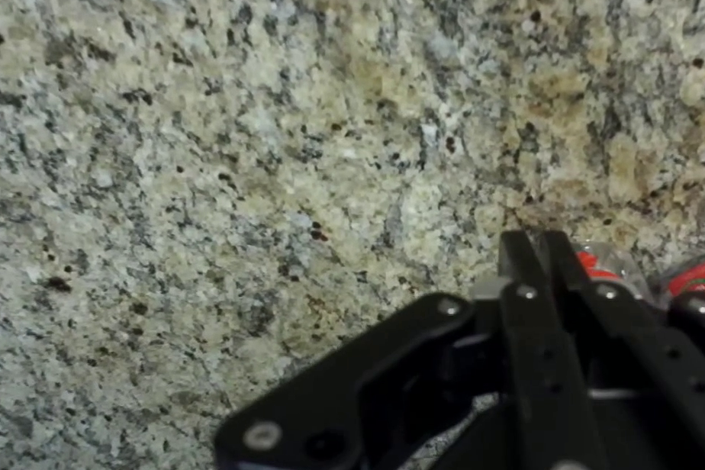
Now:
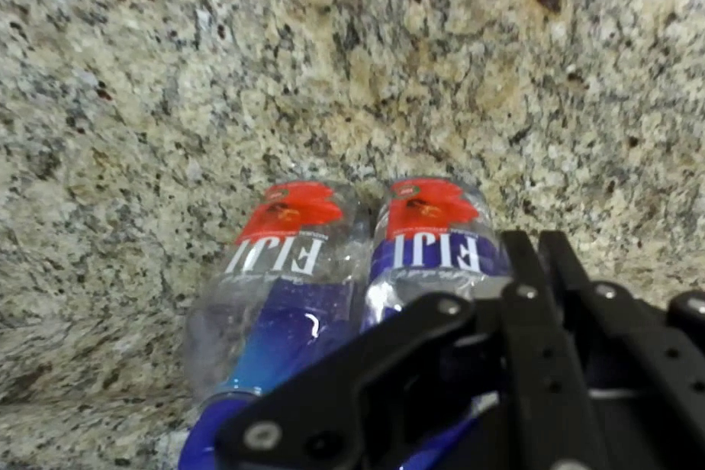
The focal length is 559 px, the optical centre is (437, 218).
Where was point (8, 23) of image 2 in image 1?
[217, 175]
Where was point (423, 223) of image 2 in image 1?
out of view
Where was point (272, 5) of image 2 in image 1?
[511, 104]
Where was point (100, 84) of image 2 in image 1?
[314, 225]
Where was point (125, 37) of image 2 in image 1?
[341, 170]
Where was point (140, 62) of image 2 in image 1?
[358, 195]
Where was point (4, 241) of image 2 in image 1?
[217, 405]
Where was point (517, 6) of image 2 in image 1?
out of view
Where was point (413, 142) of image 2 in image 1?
[692, 236]
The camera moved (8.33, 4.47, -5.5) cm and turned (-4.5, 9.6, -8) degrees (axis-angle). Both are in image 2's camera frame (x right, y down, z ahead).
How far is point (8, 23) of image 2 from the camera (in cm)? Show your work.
Match in image 1: (217, 175)
Lens distortion: small
With the camera's turn undone = (217, 175) rotated by (4.5, -9.6, 8) degrees = (109, 85)
Disparity in x = 109 - 8 = 101 px
Pixels from centre = 109 - 437 = -328 px
Depth = (focal length * move right - pixels from centre * move ahead) / disparity = (559 * 8.33 - (-328) * (-5.5)) / 101 = (4656.47 - 1804) / 101 = 2852.47 / 101 = 28.2 cm
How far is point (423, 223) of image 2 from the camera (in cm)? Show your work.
Match in image 1: out of view, so can't triangulate
Depth: about 25.8 cm
